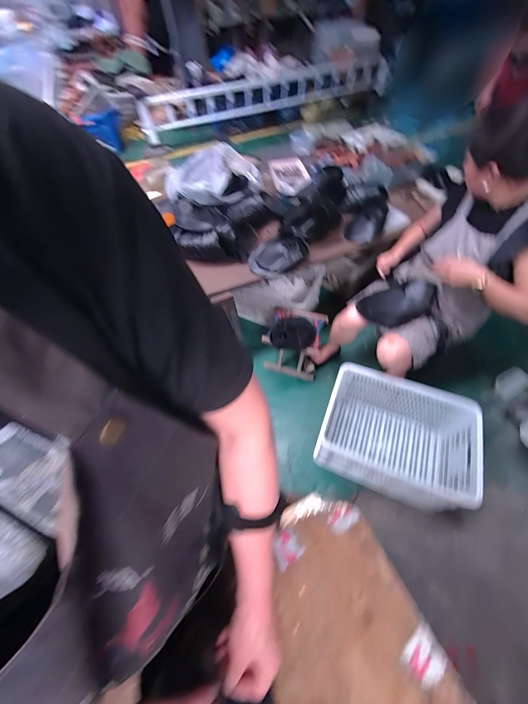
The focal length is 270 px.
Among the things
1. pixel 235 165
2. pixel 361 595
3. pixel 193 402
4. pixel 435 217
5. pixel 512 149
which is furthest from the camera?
pixel 235 165

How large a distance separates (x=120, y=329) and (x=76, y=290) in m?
0.03

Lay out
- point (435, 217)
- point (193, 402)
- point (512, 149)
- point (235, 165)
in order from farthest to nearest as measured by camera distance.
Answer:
point (235, 165)
point (435, 217)
point (512, 149)
point (193, 402)

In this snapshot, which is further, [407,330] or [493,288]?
[407,330]

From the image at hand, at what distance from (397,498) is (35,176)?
133.5 centimetres

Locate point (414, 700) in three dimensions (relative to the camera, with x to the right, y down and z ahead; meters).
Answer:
(0.209, 0.480, 0.389)

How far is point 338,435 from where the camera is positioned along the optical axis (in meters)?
1.30

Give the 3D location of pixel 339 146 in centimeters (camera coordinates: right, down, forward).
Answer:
(46.5, -125.6, 161.5)

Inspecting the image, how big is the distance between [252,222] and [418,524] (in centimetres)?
146.8

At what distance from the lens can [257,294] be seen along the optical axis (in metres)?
1.47

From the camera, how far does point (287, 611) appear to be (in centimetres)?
45.2

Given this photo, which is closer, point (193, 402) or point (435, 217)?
point (193, 402)

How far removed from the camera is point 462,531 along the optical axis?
3.539 feet

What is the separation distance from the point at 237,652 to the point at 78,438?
0.35 metres

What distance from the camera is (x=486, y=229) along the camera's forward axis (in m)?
0.84

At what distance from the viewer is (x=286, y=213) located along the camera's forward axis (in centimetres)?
128.6

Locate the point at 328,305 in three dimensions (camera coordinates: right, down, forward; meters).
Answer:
(0.417, -0.302, 1.718)

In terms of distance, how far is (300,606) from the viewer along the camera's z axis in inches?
17.90

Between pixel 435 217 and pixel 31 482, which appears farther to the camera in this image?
pixel 435 217

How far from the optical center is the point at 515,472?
43.23 inches

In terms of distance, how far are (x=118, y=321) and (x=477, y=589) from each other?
1495 millimetres

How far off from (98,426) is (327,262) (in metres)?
1.64

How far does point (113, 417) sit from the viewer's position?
17.1cm
